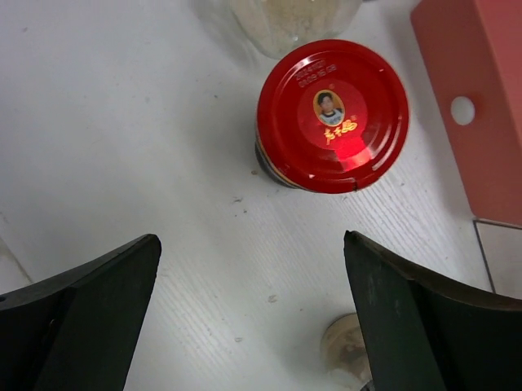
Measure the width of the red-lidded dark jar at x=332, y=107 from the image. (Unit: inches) The estimated width of the red-lidded dark jar at x=332, y=107 is 2.5 inches.
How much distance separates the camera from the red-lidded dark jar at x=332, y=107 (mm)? Looking through the camera, the red-lidded dark jar at x=332, y=107 is about 134 millimetres away.
